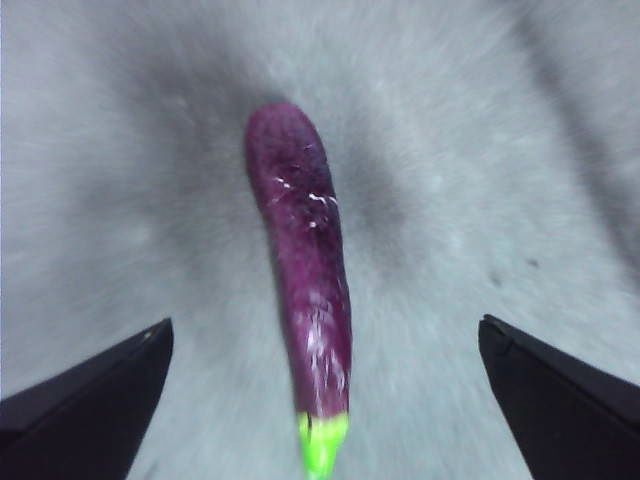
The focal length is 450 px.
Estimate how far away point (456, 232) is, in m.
0.26
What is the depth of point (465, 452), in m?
0.24
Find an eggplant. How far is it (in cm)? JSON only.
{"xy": [287, 169], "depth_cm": 21.6}
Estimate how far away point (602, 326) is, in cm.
26.5
